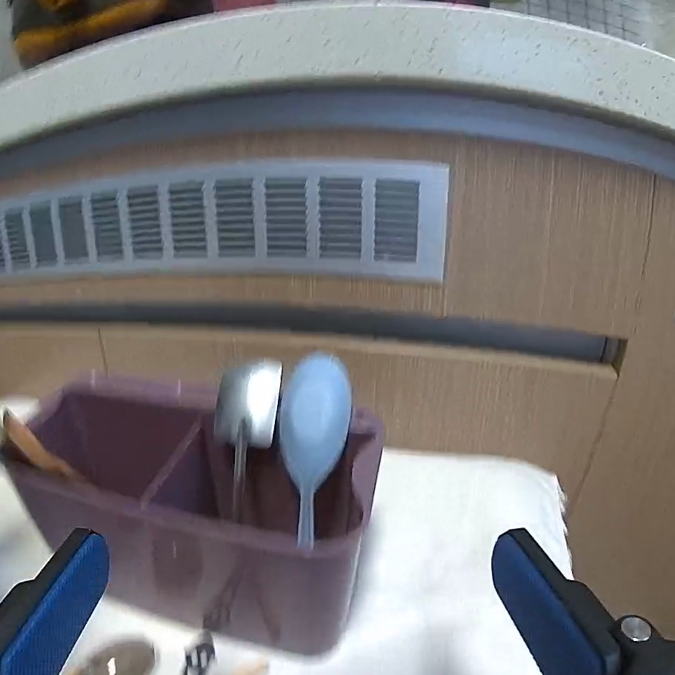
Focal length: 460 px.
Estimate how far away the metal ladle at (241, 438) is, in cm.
24.6
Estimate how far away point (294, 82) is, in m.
0.230
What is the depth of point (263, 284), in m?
0.324
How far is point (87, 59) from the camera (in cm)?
23.4
